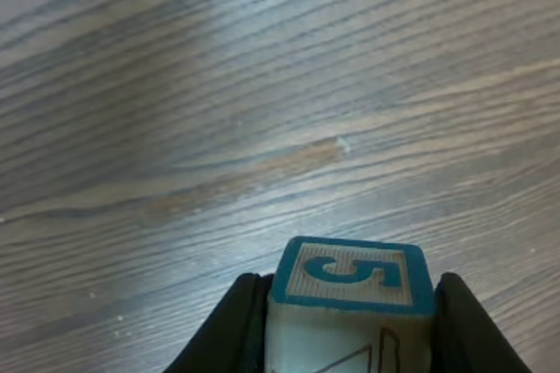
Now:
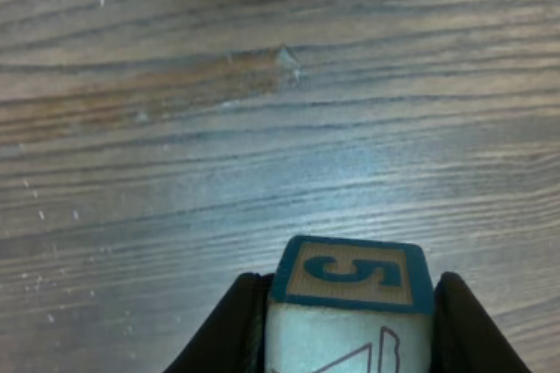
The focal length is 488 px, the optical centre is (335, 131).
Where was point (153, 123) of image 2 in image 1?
[265, 191]
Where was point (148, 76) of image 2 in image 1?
[263, 163]
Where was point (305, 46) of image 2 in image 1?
[351, 133]
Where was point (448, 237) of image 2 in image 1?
[447, 244]
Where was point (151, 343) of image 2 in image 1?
hidden
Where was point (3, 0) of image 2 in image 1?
[185, 130]
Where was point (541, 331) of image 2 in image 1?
[520, 307]
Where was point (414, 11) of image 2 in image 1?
[408, 105]
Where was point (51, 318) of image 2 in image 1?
hidden
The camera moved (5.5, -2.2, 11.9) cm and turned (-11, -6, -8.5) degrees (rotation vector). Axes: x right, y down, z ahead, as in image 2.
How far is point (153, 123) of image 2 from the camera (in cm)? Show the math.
In image 1: (265, 191)
Lens distortion: small
Corrected for the turn = (265, 191) rotated by (11, 6, 8.5) degrees = (316, 90)
Parallax in x = 316 − 153 = 163 px
Pixels from centre = 316 − 335 = -19 px
Depth = (focal length × move right − pixels from centre × move ahead) ÷ parallax = (488 × 5.5 − (-19) × 11.9) ÷ 163 = (2684 − (-226.1)) ÷ 163 = 2910.1 ÷ 163 = 17.9 cm
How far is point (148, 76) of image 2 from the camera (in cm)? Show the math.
In image 1: (263, 163)
Lens distortion: small
Corrected for the turn = (263, 163) rotated by (11, 6, 8.5) degrees = (317, 62)
Parallax in x = 317 − 148 = 169 px
Pixels from centre = 317 − 335 = -18 px
Depth = (focal length × move right − pixels from centre × move ahead) ÷ parallax = (488 × 5.5 − (-18) × 11.9) ÷ 169 = (2684 − (-214.2)) ÷ 169 = 2898.2 ÷ 169 = 17.1 cm
